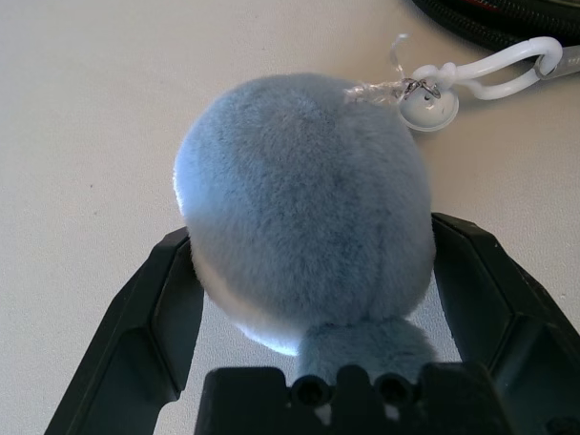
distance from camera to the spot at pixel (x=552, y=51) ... 131 millimetres
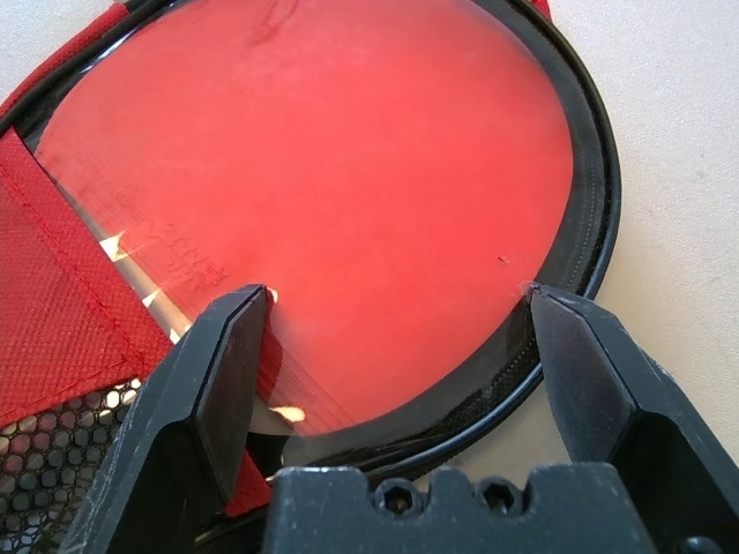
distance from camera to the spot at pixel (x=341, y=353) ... 119 millimetres
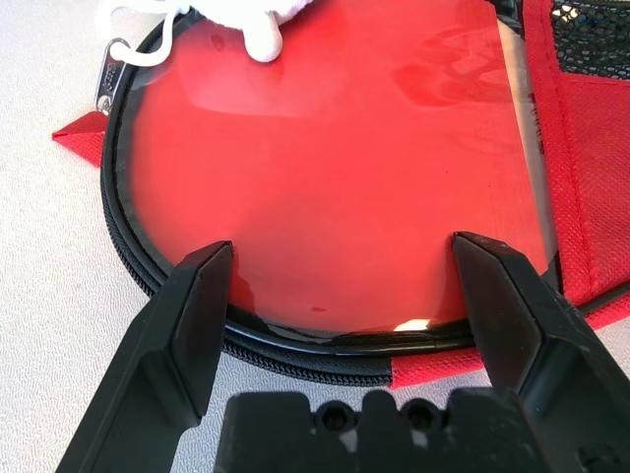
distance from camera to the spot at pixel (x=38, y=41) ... 182 millimetres
